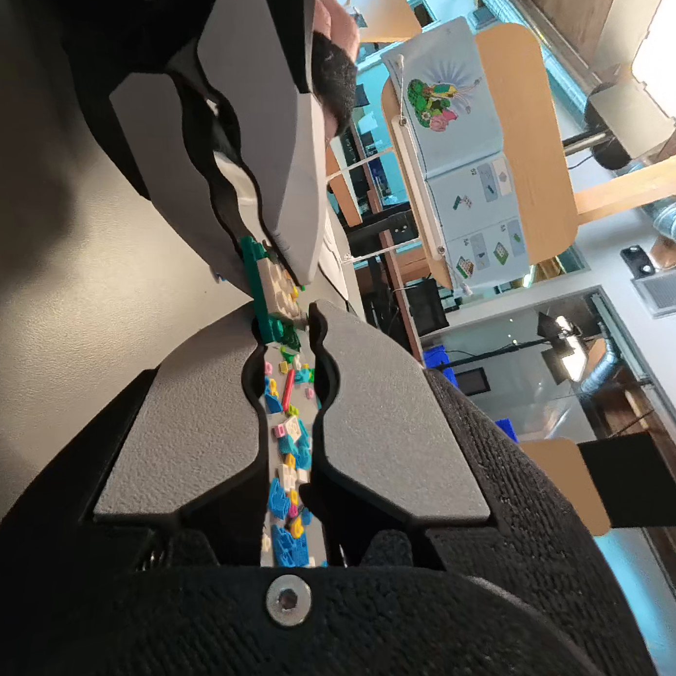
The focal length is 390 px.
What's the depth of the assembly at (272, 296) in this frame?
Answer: 11.0 cm
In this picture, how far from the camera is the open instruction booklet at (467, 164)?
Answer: 60.0 cm
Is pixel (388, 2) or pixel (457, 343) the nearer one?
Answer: pixel (388, 2)
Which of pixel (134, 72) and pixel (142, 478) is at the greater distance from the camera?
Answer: pixel (134, 72)
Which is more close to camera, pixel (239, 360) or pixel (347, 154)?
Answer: pixel (239, 360)
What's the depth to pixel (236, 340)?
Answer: 9.9 cm
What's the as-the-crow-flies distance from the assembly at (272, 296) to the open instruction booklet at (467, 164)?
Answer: 58.5 cm
